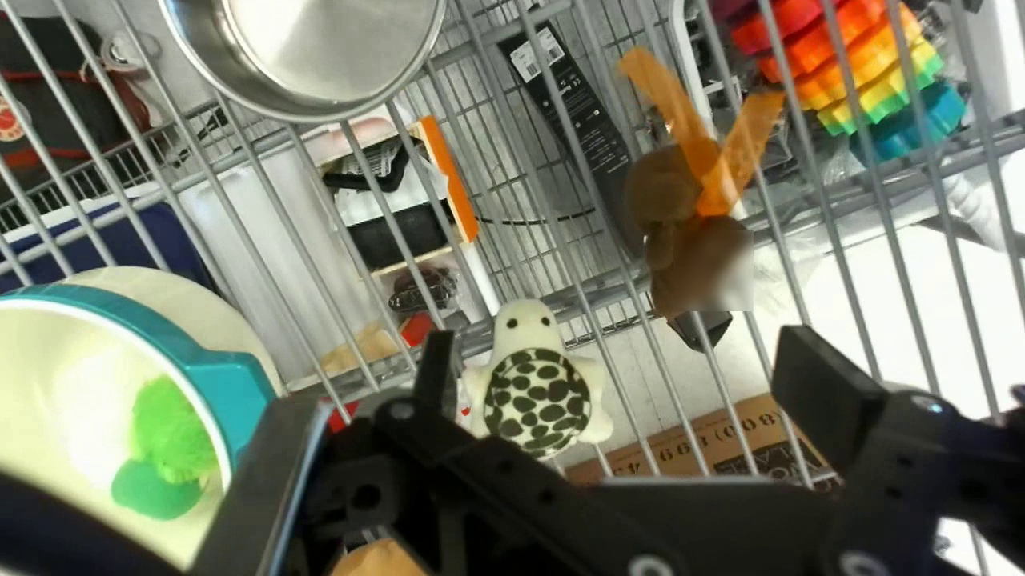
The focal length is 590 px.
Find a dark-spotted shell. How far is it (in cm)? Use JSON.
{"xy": [539, 396], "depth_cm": 24.7}
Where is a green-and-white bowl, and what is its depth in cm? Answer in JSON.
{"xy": [220, 376], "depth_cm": 20.7}
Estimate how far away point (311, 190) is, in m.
0.671
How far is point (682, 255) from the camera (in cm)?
21.0
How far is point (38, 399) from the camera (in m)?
0.242
